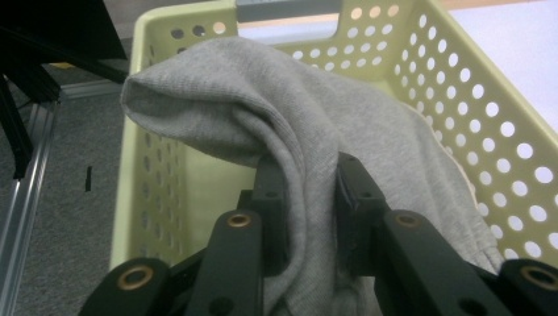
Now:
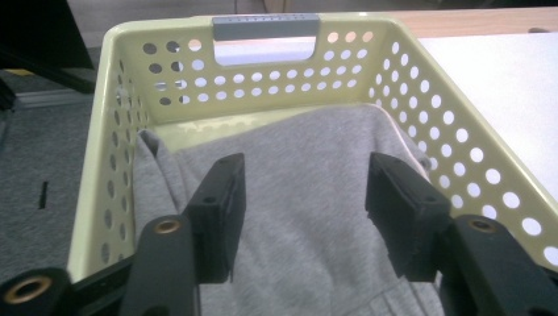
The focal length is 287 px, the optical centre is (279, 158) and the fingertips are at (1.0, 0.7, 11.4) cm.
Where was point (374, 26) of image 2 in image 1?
[400, 0]
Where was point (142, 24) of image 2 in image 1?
[169, 9]
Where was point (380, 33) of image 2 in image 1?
[407, 6]
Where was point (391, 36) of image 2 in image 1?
[418, 8]
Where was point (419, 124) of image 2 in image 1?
[446, 100]
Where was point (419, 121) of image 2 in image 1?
[446, 97]
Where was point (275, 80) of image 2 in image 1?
[298, 61]
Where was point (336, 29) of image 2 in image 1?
[359, 4]
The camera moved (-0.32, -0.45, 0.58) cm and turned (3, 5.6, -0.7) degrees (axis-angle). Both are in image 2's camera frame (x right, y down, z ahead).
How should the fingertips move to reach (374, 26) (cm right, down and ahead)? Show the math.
Same point in image 1: (400, 0)
Lens distortion: small
With the camera's turn undone = (400, 0) rotated by (-3, -5.6, 0.7) degrees = (367, 25)
Parallax in x = 367 - 374 = -7 px, too small to triangulate
Depth by eye ~ 22.3 cm
Right of the camera = (x - centre x) * depth / focal length = (374 - 279) * 22.3 / 287 = 7.4 cm
Down from the camera = (y - centre y) * depth / focal length = (26 - 158) * 22.3 / 287 = -10.3 cm
From the fingertips = (right, down, depth) - fingertips = (7.4, -10.3, 22.3) - (1.0, 0.7, 11.4) = (6.4, -11.0, 10.9) cm
Is that point where the fingertips would close? no
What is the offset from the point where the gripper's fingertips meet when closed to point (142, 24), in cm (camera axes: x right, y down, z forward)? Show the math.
Same point in image 1: (169, 9)
Lens distortion: small
With the camera's turn undone = (169, 9) rotated by (-3, -5.6, 0.7) degrees = (141, 20)
Parallax in y = 20 - 24 = -4 px, too small to triangulate
Depth by eye ~ 18.2 cm
Right of the camera ~ -8.8 cm
Down from the camera ~ -8.6 cm
From the fingertips = (right, down, depth) - fingertips = (-8.8, -8.6, 18.2) - (1.0, 0.7, 11.4) = (-9.8, -9.3, 6.8) cm
Is that point where the fingertips would close? no
